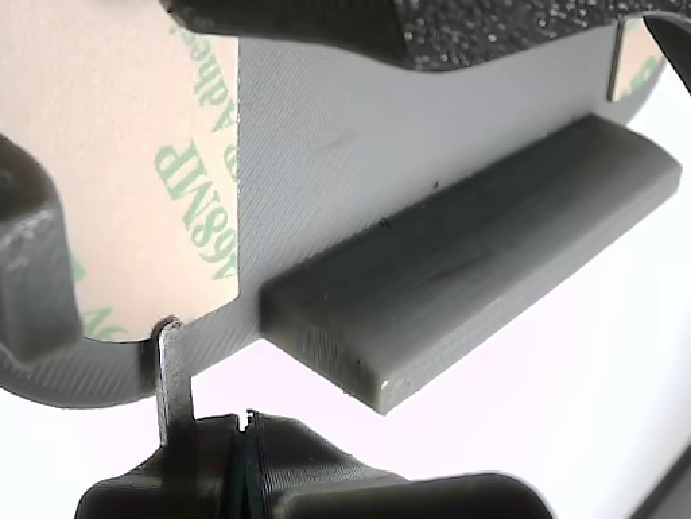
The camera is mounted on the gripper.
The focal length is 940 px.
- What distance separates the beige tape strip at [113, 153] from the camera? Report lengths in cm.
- 9.0 cm from the camera.
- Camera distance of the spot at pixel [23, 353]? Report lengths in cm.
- 6.6 cm from the camera.
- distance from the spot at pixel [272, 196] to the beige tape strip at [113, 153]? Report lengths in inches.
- Just about 1.1 in.
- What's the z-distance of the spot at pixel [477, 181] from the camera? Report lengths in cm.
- 14.6 cm from the camera.
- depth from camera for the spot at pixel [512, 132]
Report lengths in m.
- Approximately 0.152 m.
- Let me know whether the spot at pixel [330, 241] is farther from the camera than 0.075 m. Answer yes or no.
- Yes.
